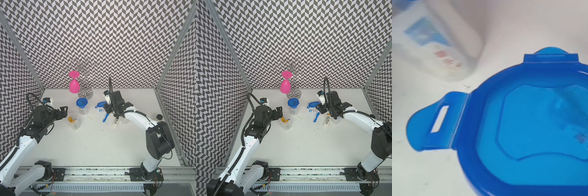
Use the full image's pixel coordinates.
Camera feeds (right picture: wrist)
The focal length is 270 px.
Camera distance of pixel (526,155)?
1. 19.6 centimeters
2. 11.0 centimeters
2. 11.0 centimeters
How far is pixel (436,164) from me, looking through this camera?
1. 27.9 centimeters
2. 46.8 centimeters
1. 27.9 centimeters
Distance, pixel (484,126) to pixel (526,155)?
2.2 centimeters
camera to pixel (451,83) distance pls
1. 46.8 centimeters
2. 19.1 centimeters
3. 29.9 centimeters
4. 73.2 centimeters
3. 29.9 centimeters
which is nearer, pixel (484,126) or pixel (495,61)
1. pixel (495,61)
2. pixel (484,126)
2. pixel (484,126)
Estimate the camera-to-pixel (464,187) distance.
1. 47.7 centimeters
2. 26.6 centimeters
2. 26.6 centimeters
